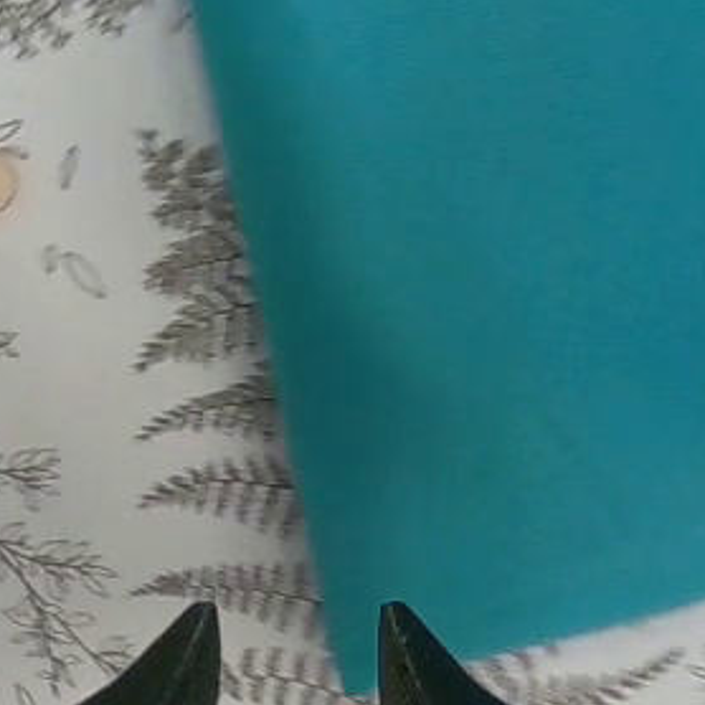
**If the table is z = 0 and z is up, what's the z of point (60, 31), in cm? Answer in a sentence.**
Point (60, 31) is 0.0 centimeters above the table.

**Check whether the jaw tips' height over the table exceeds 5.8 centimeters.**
no

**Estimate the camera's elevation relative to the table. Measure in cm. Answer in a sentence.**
The camera is 17.7 centimeters above the table.

